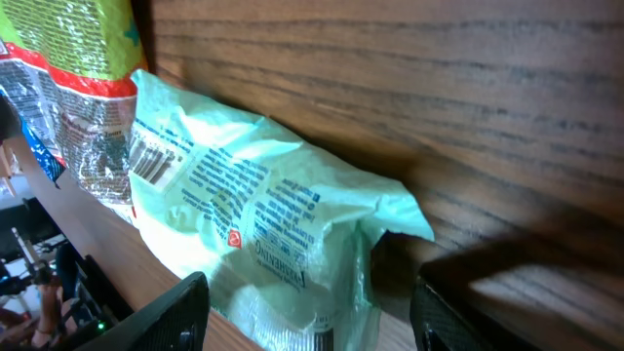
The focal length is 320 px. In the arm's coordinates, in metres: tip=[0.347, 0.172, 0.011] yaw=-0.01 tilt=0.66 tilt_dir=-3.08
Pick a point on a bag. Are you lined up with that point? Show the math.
Bag: at (263, 214)
Going straight down, the gripper lands at: (308, 290)
Error right in the image ≈ -0.011 m
Error up in the image ≈ 0.025 m
Image right, in the arm's axes = (cos(yaw), sin(yaw)) = (cos(-0.01), sin(-0.01)) = (1.000, -0.010)
Image up, in the arm's axes = (-sin(yaw), cos(yaw)) = (0.010, 1.000)
Move = error right × image right + error up × image up = -0.011 × (1.000, -0.010) + 0.025 × (0.010, 1.000) = (-0.011, 0.025) m
Goal = tip + move = (0.347, 0.172) + (-0.011, 0.025) = (0.336, 0.197) m
Distance to move = √((-0.011)² + 0.025²) = 0.027 m
Lined up (within 0.02 m)? 0.027 ≥ 0.02, so no
